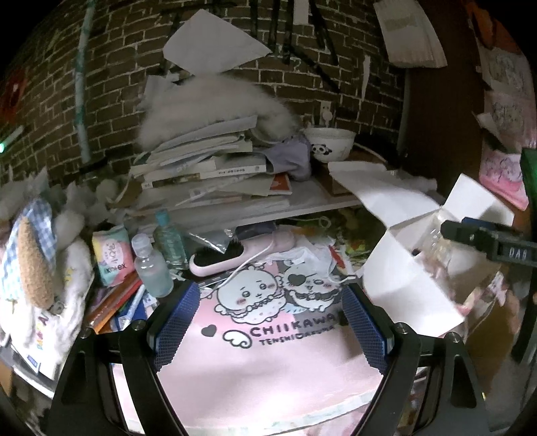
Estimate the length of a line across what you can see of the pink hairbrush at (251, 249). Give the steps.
Physical size ≈ 19.6 cm
Opposite edges: (189, 266), (294, 238)
Size in the image = √((294 - 189)² + (266 - 238)²) = 109 px
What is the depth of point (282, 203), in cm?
35.8
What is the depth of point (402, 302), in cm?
17.5
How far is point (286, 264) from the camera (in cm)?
36.6
